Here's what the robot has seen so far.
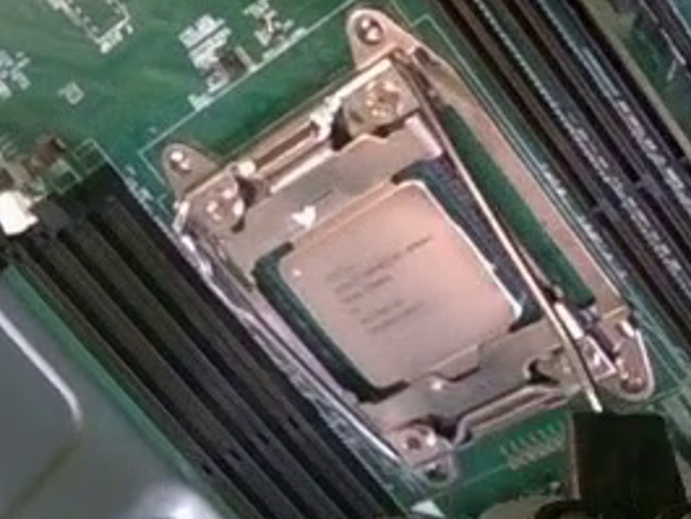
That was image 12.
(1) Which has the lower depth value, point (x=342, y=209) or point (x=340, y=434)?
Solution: point (x=342, y=209)
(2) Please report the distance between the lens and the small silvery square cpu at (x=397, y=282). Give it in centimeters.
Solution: 22
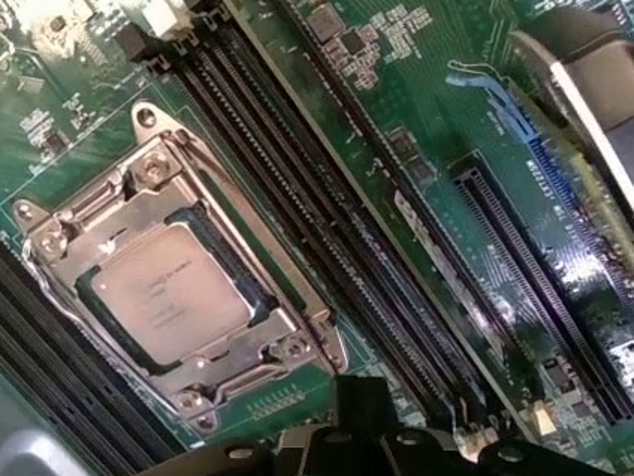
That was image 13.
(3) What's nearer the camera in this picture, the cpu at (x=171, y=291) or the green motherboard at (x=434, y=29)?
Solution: green motherboard
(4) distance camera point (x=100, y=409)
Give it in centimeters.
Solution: 21
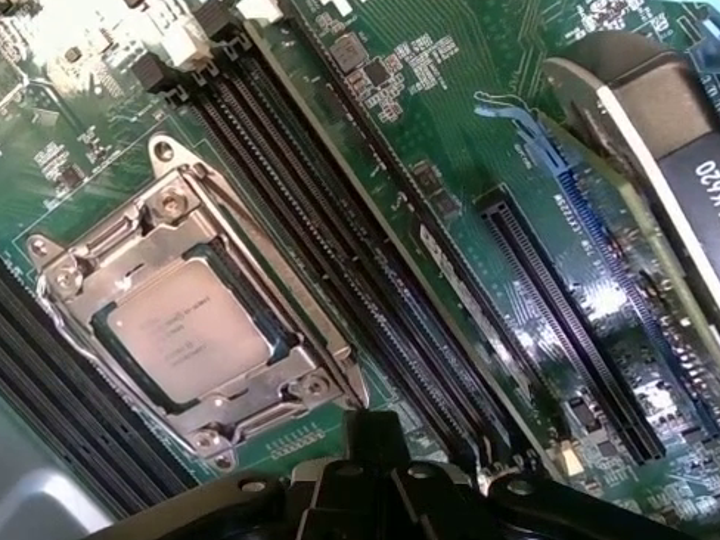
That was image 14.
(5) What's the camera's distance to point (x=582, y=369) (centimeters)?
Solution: 16
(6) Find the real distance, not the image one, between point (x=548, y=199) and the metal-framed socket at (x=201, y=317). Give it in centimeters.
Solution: 10
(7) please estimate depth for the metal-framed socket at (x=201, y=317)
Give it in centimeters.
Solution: 17
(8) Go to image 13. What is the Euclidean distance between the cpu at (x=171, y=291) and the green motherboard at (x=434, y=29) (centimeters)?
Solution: 11
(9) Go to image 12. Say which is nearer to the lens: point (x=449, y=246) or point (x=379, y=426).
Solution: point (x=449, y=246)
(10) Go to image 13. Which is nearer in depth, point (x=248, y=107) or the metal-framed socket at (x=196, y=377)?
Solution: point (x=248, y=107)
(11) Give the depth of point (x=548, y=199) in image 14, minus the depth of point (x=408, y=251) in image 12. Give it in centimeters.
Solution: -6
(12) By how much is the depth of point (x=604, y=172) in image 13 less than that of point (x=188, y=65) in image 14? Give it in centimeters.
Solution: 5
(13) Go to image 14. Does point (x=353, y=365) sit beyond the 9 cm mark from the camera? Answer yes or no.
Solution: yes
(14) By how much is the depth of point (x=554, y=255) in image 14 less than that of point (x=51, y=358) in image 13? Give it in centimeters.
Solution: 5
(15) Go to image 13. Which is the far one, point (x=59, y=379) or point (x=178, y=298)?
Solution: point (x=59, y=379)
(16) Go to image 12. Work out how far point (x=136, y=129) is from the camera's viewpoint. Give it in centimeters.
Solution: 24
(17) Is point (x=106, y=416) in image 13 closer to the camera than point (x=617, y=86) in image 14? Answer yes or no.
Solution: no
